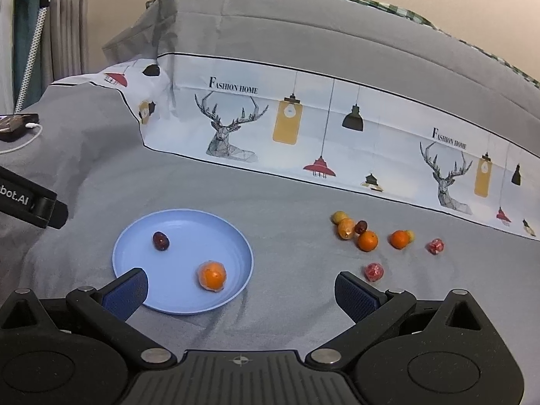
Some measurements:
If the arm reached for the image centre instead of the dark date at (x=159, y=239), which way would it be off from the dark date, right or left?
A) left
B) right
B)

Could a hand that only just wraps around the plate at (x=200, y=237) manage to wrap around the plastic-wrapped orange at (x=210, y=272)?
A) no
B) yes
B)

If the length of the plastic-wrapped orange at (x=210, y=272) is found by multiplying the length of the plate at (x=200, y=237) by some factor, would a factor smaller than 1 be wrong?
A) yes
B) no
B)

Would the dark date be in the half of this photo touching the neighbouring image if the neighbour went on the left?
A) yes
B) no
A)

